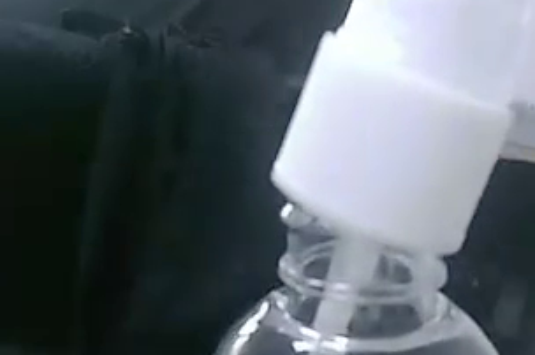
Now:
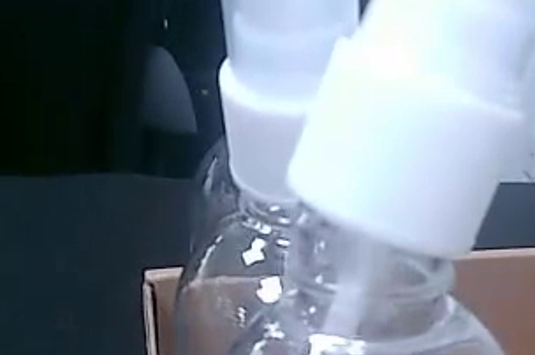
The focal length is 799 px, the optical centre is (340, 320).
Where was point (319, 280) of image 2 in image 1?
moved
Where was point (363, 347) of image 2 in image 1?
moved
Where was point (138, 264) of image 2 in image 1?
out of view
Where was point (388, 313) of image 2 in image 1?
moved
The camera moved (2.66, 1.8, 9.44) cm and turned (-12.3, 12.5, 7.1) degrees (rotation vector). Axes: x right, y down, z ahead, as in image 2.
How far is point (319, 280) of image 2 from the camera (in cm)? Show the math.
Same point in image 1: it moved, so can't triangulate
Estimated depth ~ 9.2 cm
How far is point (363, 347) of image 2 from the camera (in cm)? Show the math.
Same point in image 1: it moved, so can't triangulate
Estimated depth ~ 9.2 cm
